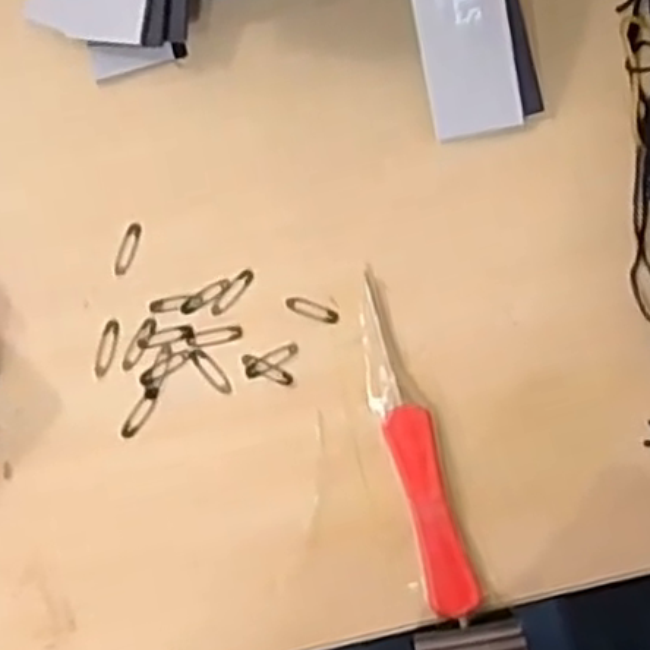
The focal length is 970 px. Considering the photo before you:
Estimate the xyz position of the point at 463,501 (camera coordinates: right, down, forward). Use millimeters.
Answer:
(45, 56, 314)

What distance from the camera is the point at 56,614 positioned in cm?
32.0

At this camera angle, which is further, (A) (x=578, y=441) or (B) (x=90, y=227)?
(B) (x=90, y=227)

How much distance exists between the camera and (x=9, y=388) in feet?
1.111

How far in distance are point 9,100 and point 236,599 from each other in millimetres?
202

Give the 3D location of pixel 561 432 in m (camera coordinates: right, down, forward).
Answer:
(0.078, 0.035, 0.318)

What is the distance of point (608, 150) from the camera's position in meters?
0.333

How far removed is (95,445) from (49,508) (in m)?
0.025

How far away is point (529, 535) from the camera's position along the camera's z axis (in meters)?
0.310

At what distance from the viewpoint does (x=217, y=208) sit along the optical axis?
0.347 meters

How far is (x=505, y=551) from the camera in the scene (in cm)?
30.9

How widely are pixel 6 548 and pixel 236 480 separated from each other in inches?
3.05

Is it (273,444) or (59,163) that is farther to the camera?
(59,163)

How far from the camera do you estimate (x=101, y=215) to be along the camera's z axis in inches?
13.83

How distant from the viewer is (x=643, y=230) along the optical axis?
32.5cm

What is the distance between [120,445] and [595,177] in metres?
0.187

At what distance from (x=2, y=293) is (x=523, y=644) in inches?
8.29

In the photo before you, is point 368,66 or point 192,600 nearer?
point 192,600

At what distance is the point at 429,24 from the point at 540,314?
0.357ft

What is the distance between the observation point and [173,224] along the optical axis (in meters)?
0.347

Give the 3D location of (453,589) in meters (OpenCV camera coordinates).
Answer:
(0.040, 0.081, 0.304)
